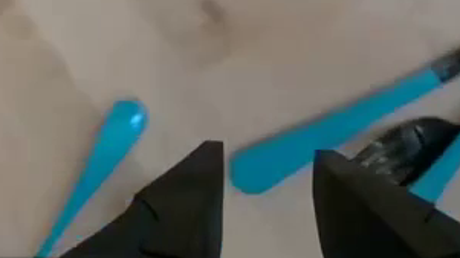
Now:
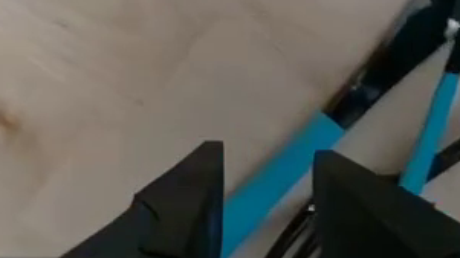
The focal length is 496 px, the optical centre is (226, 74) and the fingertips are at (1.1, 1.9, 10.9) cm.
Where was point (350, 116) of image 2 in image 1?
[445, 76]
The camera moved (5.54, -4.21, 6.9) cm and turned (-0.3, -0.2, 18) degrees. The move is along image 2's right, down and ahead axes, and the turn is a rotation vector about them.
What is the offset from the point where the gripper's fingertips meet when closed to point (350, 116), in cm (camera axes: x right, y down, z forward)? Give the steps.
Same point in image 1: (445, 76)
Lens distortion: small
Corrected for the turn = (445, 76) rotated by (0.3, 0.2, -18) degrees = (437, 5)
Shift in y = 5 − 116 = -111 px
Pixels from centre = 5 − 74 = -69 px
Depth = (focal length × move down − pixels from centre × move ahead) ÷ shift = (496 × (-4.21) − (-69) × 6.9) ÷ (-111) = (-2088.16 − (-476.1)) ÷ (-111) = -1612.06 ÷ (-111) = 14.5 cm
Right of the camera = (x − centre x) × depth ÷ focal length = (350 − 226) × 14.5 ÷ 496 = 3.6 cm
Down from the camera = (y − centre y) × depth ÷ focal length = (116 − 74) × 14.5 ÷ 496 = 1.2 cm
From the fingertips = (right, down, depth) − fingertips = (3.6, 1.2, 14.5) − (1.1, 1.9, 10.9) = (2.5, -0.7, 3.6) cm
Between the fingers? no
